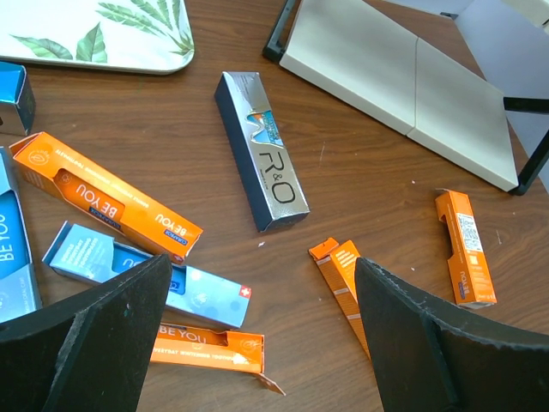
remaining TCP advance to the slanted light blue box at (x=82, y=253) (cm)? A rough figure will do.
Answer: 7 cm
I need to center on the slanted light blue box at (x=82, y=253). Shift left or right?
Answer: left
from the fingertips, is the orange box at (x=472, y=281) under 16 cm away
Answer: no
